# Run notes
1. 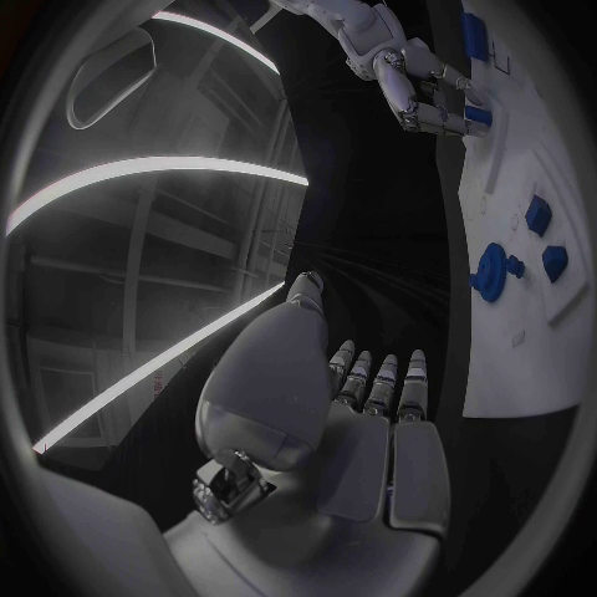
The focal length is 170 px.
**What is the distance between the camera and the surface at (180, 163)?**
1070 millimetres

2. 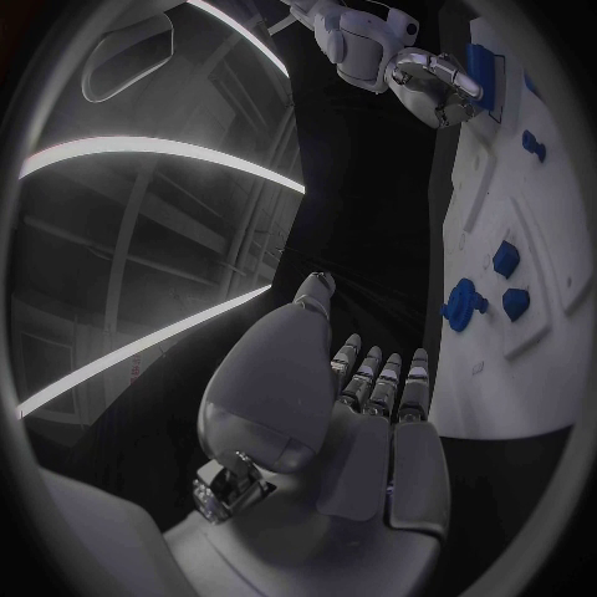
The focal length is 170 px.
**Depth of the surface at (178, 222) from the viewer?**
1692 millimetres

